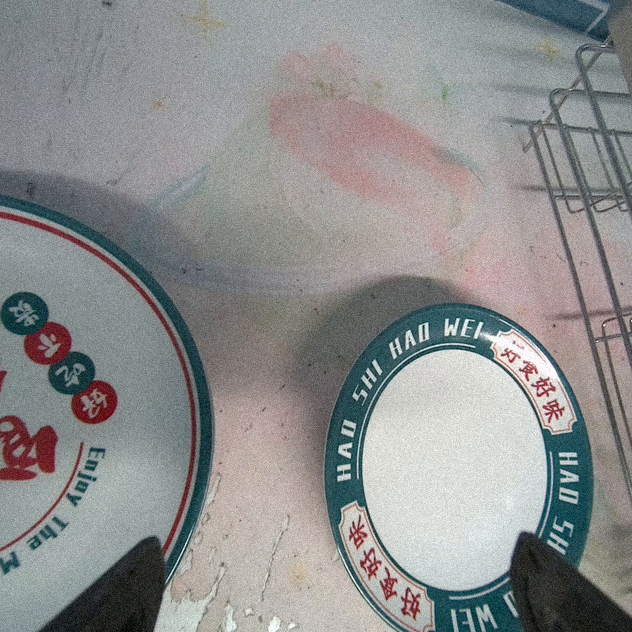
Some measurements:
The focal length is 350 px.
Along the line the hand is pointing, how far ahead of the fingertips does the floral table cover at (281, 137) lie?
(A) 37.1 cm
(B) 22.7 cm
B
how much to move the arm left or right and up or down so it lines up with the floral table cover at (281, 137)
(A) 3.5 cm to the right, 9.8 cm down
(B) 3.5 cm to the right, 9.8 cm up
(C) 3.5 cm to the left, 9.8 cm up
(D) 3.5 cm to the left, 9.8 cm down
C
